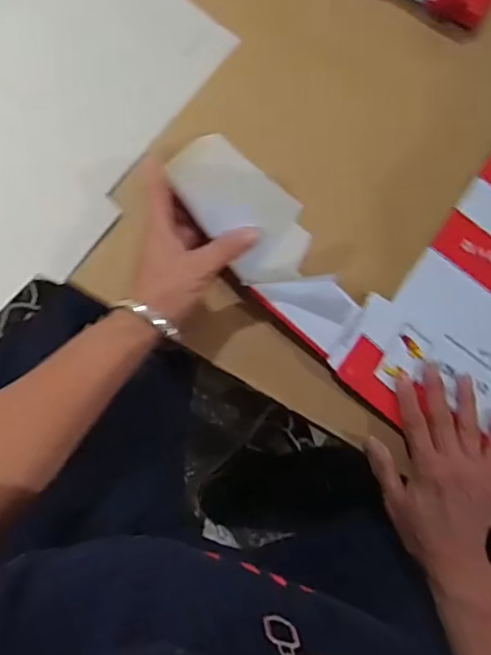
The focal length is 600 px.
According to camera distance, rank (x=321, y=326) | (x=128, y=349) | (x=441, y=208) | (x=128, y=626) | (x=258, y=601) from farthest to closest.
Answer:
(x=441, y=208) > (x=321, y=326) > (x=128, y=349) > (x=258, y=601) > (x=128, y=626)

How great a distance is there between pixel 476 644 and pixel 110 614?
0.332 m

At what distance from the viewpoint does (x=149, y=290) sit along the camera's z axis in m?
0.460

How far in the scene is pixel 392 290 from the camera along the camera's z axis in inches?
21.33

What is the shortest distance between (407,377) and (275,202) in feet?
0.621

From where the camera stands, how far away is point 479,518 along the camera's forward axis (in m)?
0.485

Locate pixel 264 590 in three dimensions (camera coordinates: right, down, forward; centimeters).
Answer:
(1.0, 13.9, 31.9)

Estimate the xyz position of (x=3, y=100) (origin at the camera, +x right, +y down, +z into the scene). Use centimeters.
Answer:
(-24.9, -23.4, 60.2)

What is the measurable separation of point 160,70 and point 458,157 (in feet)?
0.992

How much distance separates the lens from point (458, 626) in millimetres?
459

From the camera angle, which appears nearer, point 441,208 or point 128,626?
point 128,626

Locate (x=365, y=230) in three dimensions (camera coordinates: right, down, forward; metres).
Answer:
(0.112, -0.091, 0.562)

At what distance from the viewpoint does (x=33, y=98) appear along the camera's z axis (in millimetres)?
608

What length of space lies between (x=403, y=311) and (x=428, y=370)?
2.20 inches

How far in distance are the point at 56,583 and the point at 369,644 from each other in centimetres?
17.1

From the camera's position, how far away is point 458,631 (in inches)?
18.07

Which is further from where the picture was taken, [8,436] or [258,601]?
[8,436]

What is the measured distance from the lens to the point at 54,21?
0.581m

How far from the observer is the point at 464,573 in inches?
18.27

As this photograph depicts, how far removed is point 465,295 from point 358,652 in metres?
0.351

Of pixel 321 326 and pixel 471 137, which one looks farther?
pixel 471 137

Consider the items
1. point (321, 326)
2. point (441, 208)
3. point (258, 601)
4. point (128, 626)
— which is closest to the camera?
point (128, 626)

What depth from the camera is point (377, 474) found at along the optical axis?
504 millimetres
